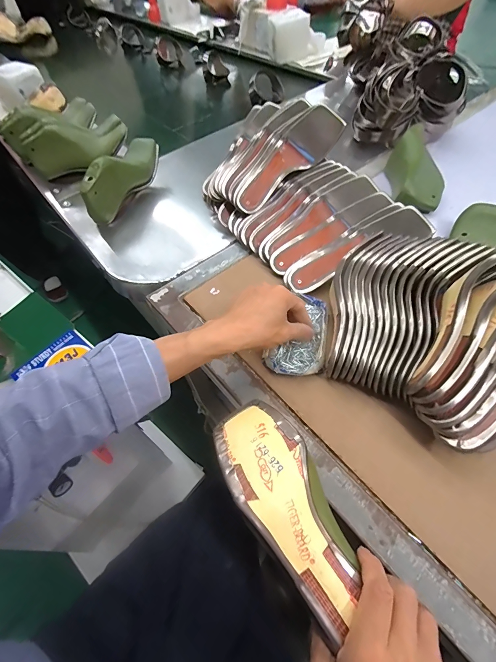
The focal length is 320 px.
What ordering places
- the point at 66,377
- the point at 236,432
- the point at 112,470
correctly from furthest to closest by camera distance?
the point at 112,470, the point at 236,432, the point at 66,377

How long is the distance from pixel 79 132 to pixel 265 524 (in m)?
0.865

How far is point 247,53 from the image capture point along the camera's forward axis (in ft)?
4.094

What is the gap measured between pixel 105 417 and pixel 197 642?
309 mm

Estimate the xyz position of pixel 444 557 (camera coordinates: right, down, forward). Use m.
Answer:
(0.187, 0.216, 0.302)

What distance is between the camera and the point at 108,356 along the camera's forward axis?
0.295m

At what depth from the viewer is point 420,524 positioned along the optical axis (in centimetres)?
31.9

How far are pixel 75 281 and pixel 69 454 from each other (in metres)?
1.457

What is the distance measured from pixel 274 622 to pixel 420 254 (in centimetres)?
50.0

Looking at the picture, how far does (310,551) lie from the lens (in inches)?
9.69

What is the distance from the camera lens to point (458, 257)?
1.331 ft

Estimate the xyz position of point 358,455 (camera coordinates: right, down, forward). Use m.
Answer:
(0.123, 0.139, 0.354)

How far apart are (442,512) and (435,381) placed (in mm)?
132

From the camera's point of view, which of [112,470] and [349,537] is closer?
[349,537]

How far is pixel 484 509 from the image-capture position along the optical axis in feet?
1.065

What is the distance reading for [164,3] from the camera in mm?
1446

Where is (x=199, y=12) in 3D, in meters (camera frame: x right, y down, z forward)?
(-0.237, -1.564, 1.562)

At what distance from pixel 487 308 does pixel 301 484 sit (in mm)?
264

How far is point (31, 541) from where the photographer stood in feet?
2.276

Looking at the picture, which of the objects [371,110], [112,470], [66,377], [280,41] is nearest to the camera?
[66,377]

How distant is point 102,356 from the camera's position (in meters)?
0.295

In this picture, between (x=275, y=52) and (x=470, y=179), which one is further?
(x=275, y=52)

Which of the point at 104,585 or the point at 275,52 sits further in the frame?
the point at 275,52
